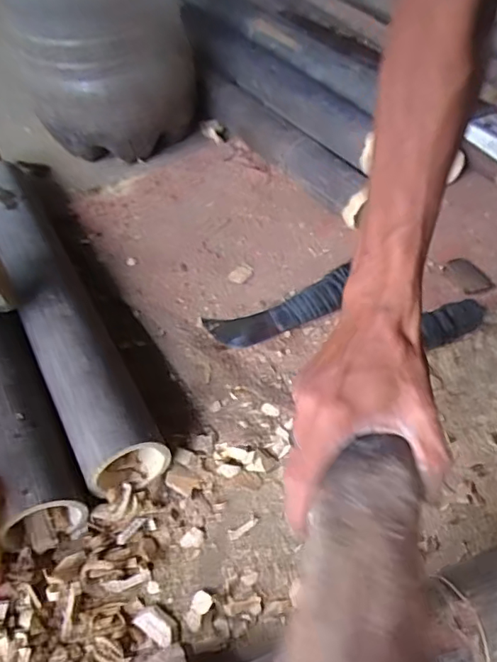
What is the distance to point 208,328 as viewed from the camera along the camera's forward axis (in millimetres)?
603

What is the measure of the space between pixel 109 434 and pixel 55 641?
160mm

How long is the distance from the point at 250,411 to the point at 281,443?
0.046 metres

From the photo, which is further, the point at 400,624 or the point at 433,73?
the point at 433,73

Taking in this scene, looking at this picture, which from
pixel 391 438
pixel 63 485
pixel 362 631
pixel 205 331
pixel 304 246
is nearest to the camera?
pixel 362 631

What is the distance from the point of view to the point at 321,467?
0.302 meters

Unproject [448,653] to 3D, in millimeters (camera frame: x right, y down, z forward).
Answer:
(124, 200, 324)

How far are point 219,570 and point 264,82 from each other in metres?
0.659

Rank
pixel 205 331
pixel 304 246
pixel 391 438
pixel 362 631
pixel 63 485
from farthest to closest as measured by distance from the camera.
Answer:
pixel 304 246
pixel 205 331
pixel 63 485
pixel 391 438
pixel 362 631

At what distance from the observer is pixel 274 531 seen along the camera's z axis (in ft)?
1.508

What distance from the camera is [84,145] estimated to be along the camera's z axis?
80.9 centimetres

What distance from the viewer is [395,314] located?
1.065 feet

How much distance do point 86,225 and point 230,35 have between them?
0.396m

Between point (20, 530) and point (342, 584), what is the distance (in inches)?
11.84

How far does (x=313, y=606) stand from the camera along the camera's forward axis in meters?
0.244

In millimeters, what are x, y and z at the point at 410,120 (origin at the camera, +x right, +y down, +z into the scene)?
(97, -126, 329)

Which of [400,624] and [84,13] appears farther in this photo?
[84,13]

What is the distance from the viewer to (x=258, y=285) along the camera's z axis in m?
0.638

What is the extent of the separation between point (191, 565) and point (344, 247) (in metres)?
0.408

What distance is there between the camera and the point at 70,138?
80.3 centimetres

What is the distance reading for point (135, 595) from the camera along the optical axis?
0.434m

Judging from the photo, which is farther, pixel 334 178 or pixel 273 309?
pixel 334 178

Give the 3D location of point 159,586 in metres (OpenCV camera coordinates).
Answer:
(-0.072, 0.208, 0.434)
